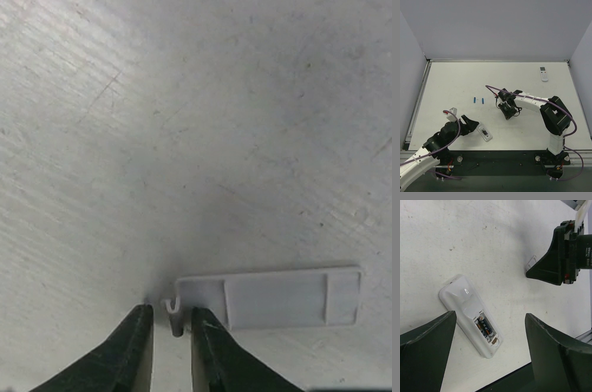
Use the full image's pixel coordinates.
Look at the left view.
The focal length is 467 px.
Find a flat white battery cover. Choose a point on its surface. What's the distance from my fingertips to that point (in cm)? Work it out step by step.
Where the fingertips would meet: at (170, 317), depth: about 14.9 cm
Flat white battery cover: at (277, 297), depth: about 14.5 cm
Ahead = object depth - fingertip depth = 14.5 - 14.9 = -0.4 cm
Right of the fingertips: about 3.3 cm
Down from the fingertips: about -0.6 cm
Distance = sqrt(ahead^2 + right^2 + down^2) = sqrt((-0.4)^2 + 3.3^2 + (-0.6)^2) = 3.4 cm
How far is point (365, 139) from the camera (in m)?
0.11
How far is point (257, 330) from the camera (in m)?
0.15
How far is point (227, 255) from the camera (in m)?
0.14
